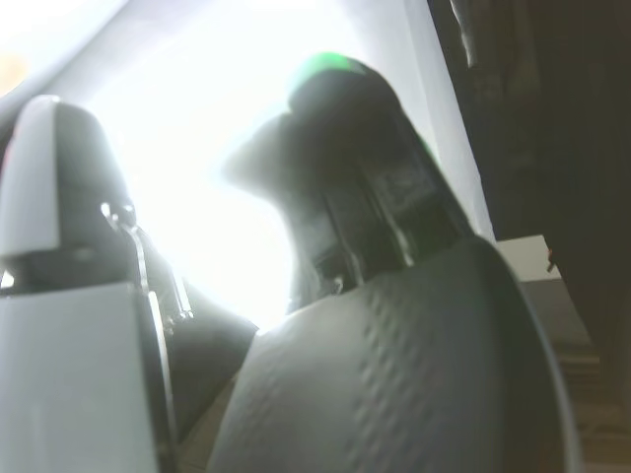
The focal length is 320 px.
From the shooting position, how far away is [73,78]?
55.7 cm

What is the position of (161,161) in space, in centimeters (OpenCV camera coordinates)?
(-33.1, -17.0, 61.0)

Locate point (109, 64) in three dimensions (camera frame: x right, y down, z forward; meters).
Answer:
(-0.374, -0.308, 0.526)

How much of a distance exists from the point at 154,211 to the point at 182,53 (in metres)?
0.333

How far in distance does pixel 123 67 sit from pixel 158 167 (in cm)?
17.0

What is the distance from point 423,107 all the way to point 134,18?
0.455 meters

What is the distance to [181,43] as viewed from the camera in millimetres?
478

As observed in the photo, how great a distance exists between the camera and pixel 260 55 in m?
0.460

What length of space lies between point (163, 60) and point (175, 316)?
500 mm

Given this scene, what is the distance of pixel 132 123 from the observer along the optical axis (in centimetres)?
57.7

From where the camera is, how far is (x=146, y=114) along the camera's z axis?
559 millimetres

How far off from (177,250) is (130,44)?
15.83 inches

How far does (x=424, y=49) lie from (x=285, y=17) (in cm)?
19.0

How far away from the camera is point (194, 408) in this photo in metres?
1.090

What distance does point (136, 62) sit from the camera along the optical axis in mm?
511

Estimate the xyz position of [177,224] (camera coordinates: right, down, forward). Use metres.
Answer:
(-0.340, -0.059, 0.693)

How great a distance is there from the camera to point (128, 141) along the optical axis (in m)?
0.601

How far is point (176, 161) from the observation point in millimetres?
601
